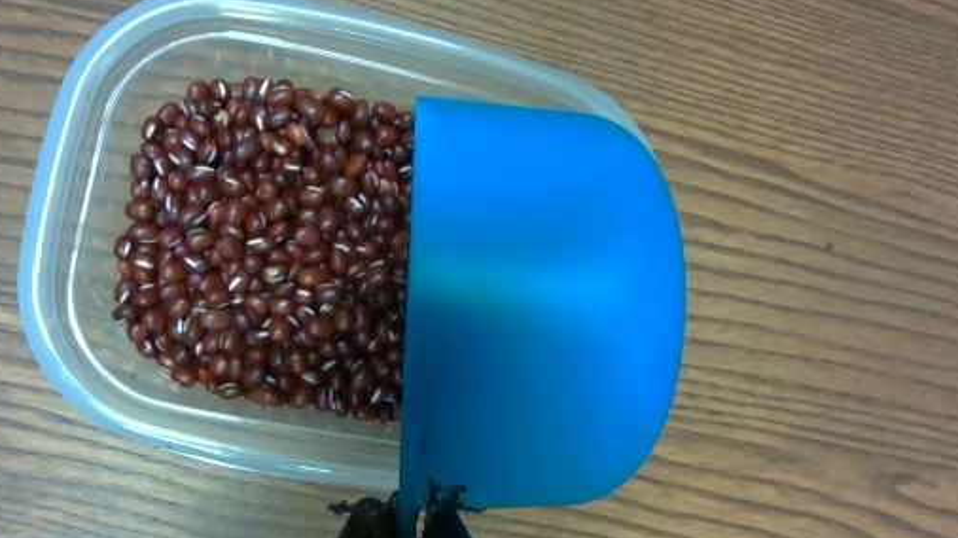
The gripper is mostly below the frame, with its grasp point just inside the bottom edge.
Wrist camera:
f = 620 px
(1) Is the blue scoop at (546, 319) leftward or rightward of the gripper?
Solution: Right
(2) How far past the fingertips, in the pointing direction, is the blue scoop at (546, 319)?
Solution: About 36 mm
